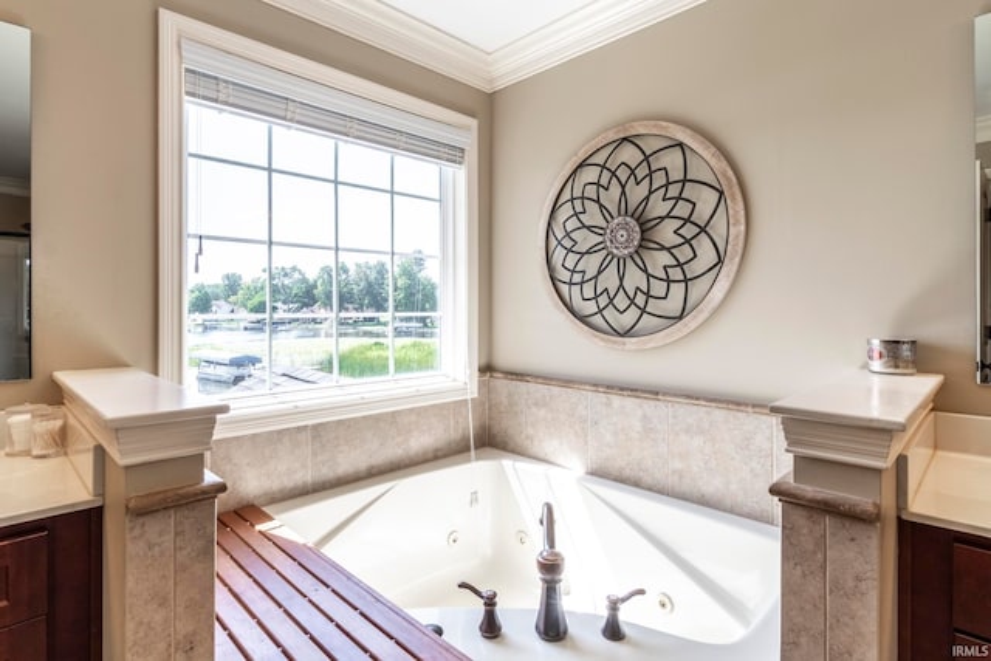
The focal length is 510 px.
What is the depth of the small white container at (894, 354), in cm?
147.1
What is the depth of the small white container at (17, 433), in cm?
132.6
